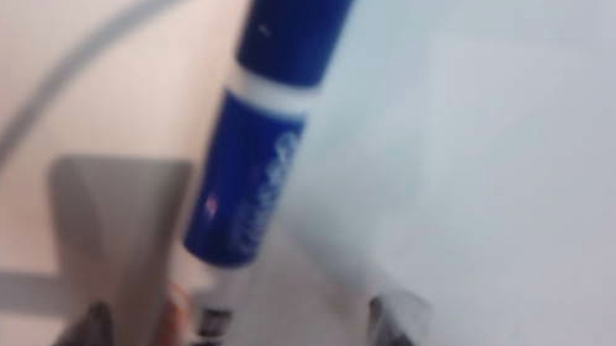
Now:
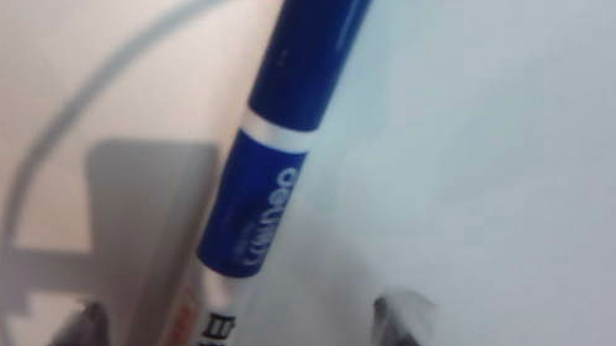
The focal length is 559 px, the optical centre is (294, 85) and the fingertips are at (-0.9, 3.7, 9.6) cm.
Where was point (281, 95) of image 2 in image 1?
[277, 44]
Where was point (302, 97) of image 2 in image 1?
[302, 44]
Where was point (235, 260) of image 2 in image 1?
[230, 246]
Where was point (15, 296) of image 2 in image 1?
out of view
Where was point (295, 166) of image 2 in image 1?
[294, 131]
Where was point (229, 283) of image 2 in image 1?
[224, 275]
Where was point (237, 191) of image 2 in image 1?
[222, 168]
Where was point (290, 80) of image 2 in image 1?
[286, 23]
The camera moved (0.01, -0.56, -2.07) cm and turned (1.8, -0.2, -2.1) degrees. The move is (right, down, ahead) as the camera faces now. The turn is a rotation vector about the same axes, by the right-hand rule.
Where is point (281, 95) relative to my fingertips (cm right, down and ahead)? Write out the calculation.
Match in image 1: (277, 44)
Lens distortion: small
With the camera's turn undone = (277, 44) rotated by (-1.8, 0.2, 2.1) degrees = (280, 61)
Shift in y = 61 - 95 = -34 px
Pixels from centre = 61 - 85 = -24 px
Depth = (focal length × move down - pixels from centre × move ahead) / shift = (559 × (-0.56) - (-24) × (-2.07)) / (-34) = (-313.04 - 49.68) / (-34) = -362.72 / (-34) = 10.7 cm
Right of the camera = (x - centre x) × depth / focal length = (281 - 294) × 10.7 / 559 = -0.2 cm
Down from the camera = (y - centre y) × depth / focal length = (95 - 85) × 10.7 / 559 = 0.2 cm
From the fingertips = (right, down, depth) - fingertips = (-0.2, 0.2, 10.7) - (-0.9, 3.7, 9.6) = (0.7, -3.5, 1.1) cm
Would the fingertips close on that exact spot? no
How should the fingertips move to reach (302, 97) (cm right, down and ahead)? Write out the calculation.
Match in image 1: (302, 44)
Lens distortion: small
With the camera's turn undone = (302, 44) rotated by (-1.8, 0.2, 2.1) degrees = (305, 62)
Shift in y = 62 - 97 = -35 px
Pixels from centre = 62 - 85 = -23 px
Depth = (focal length × move down - pixels from centre × move ahead) / shift = (559 × (-0.56) - (-23) × (-2.07)) / (-35) = (-313.04 - 47.61) / (-35) = -360.65 / (-35) = 10.3 cm
Right of the camera = (x - centre x) × depth / focal length = (302 - 294) × 10.3 / 559 = 0.1 cm
Down from the camera = (y - centre y) × depth / focal length = (97 - 85) × 10.3 / 559 = 0.2 cm
From the fingertips = (right, down, depth) - fingertips = (0.1, 0.2, 10.3) - (-0.9, 3.7, 9.6) = (1.0, -3.5, 0.7) cm
Would the fingertips close on that exact spot? no
